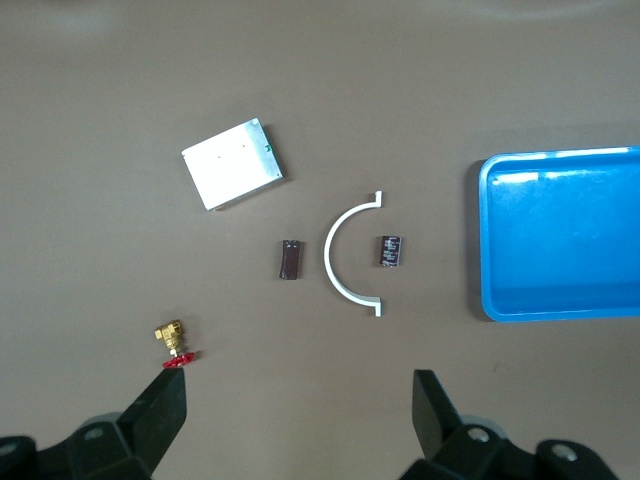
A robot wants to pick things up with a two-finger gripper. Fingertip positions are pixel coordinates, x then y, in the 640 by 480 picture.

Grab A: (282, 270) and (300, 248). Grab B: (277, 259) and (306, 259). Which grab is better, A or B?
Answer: B

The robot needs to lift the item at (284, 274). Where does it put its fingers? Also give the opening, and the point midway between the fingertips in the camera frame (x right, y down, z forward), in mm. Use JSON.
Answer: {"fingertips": [[277, 257], [306, 260]], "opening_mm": 47, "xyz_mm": [-52, 24, 637]}

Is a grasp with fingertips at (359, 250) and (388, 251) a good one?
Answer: No

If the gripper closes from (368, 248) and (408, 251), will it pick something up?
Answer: Yes

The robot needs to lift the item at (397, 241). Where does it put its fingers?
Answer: [[373, 248], [403, 251]]

